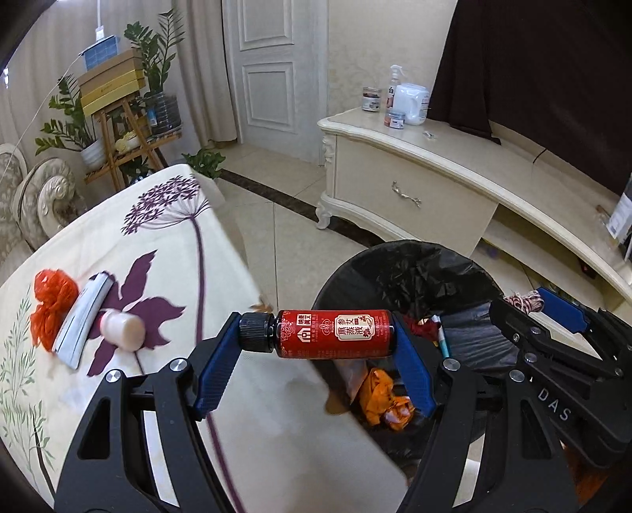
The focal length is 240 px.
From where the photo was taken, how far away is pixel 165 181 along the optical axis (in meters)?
0.285

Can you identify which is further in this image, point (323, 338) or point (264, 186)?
point (264, 186)

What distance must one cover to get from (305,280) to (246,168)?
3.420ft

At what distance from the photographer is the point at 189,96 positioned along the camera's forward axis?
137.4 centimetres

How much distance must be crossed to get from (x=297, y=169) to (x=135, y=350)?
1.562 meters

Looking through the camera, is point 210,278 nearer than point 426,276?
Yes

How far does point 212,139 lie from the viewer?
5.887 ft

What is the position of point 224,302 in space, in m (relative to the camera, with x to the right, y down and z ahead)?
(-0.063, 0.033, 0.157)

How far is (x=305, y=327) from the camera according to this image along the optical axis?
0.328ft

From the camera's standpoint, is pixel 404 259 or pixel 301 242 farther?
pixel 301 242

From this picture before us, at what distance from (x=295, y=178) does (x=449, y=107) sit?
0.989 meters

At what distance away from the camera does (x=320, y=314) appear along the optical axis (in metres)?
0.105

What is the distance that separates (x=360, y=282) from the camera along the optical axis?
11.73 inches

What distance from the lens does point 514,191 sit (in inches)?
19.72

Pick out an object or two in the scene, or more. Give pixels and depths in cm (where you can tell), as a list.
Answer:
- flowered cream cloth (166, 245): 19.6 cm
- flat white pouch (81, 330)
- little white bottle (123, 328): 11.8 cm
- black screw cap (257, 332): 10.2 cm
- crumpled orange plastic bag (51, 308)

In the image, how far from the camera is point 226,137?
180.5 cm

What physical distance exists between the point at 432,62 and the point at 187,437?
1.312 metres

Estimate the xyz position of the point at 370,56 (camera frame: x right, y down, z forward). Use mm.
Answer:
(276, -1020, 919)
